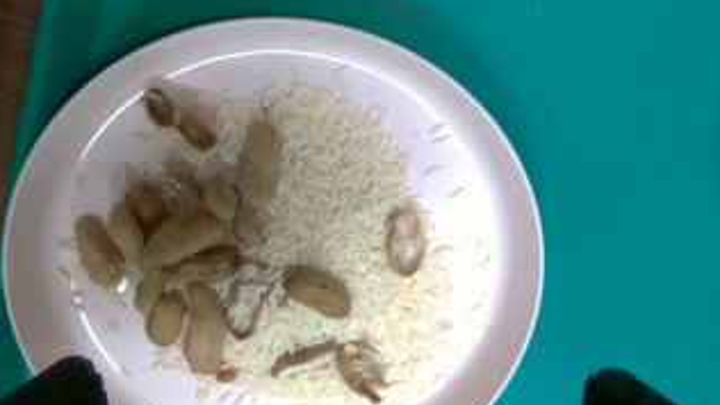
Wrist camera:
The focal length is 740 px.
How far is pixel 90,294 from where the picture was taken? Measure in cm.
Roughly 27.0 centimeters.
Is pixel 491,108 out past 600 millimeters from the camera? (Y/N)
N
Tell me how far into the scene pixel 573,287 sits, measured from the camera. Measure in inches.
Maybe 11.6 inches.
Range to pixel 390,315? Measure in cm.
The camera is 27.9 centimeters from pixel 390,315.
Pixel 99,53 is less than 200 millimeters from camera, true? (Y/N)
N
